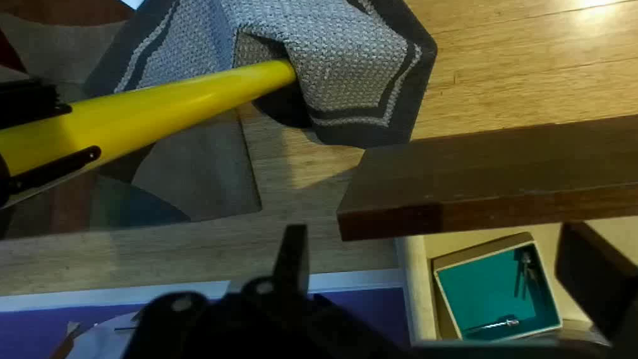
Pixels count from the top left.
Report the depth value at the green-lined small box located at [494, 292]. Looks like 33 centimeters.
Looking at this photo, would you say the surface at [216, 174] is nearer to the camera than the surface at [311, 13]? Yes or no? No.
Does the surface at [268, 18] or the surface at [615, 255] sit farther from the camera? The surface at [268, 18] is further away.
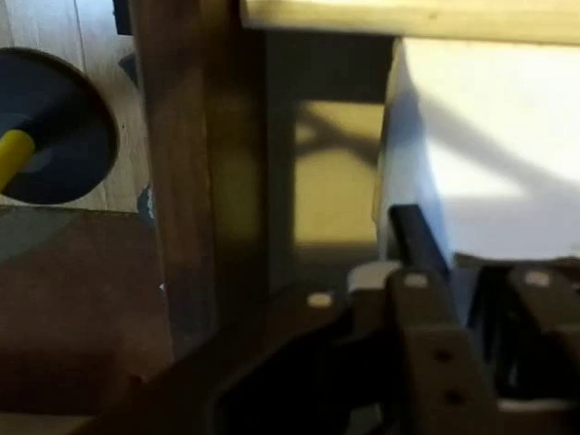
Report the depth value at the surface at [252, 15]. Looks like 18 centimeters.
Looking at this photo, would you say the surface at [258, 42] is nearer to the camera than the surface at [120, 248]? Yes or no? Yes.
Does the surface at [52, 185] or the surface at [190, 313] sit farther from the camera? The surface at [52, 185] is further away.
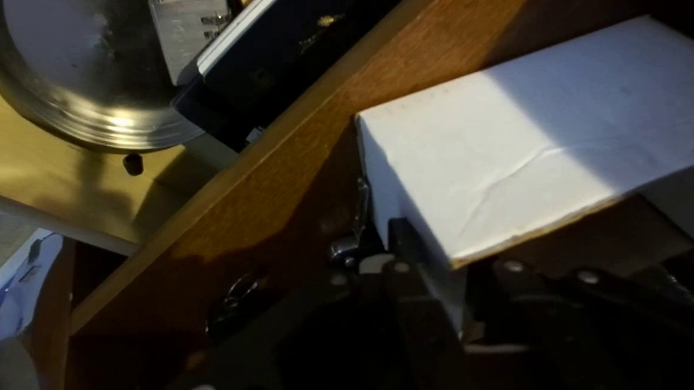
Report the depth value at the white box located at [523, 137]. Looks like 17 centimeters.
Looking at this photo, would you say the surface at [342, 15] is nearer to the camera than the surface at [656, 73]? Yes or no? No.
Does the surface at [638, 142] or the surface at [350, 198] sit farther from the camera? The surface at [350, 198] is further away.
